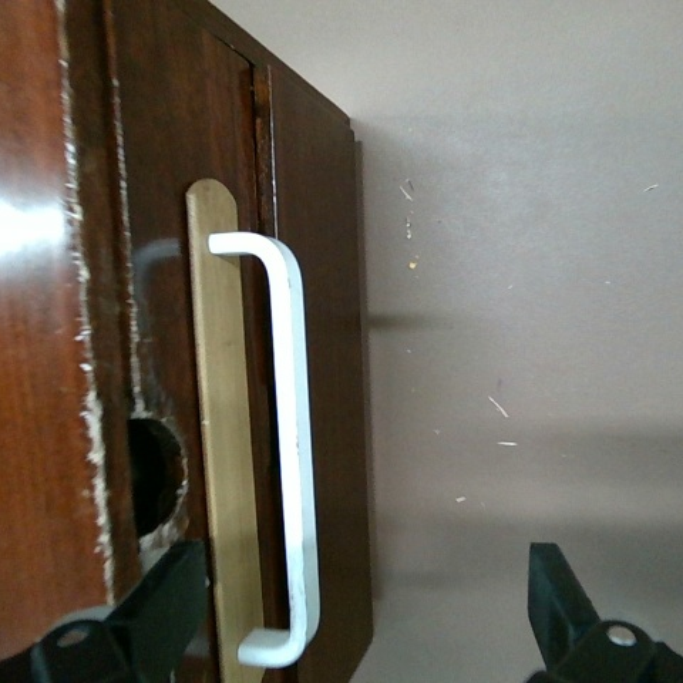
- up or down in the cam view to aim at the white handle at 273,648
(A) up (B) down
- B
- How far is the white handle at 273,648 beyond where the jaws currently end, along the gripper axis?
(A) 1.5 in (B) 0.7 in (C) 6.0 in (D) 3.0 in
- A
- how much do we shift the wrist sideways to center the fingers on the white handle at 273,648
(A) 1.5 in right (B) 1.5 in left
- B
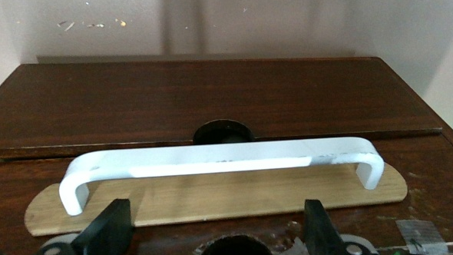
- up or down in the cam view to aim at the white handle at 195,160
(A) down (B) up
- B
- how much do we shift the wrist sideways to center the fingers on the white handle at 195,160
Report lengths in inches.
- 0.3 in left
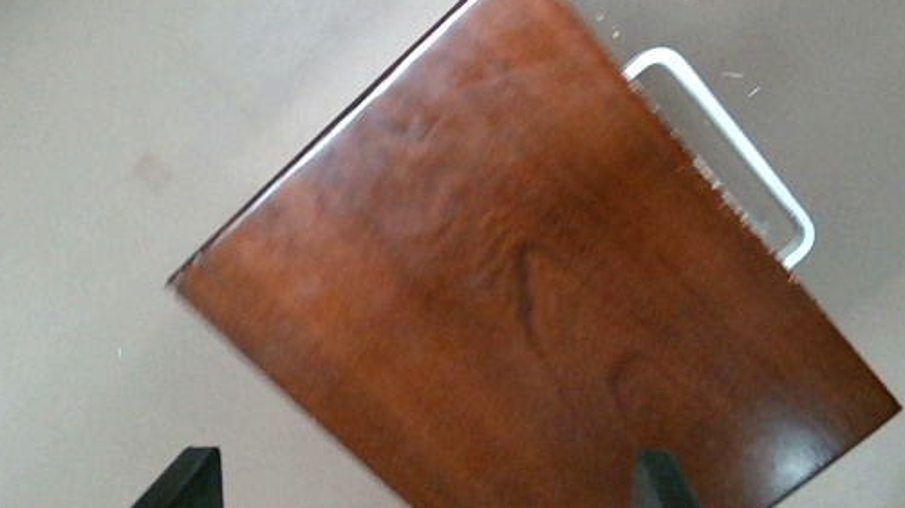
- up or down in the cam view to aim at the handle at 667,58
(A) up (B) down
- A
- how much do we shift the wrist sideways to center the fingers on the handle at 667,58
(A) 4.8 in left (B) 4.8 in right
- B
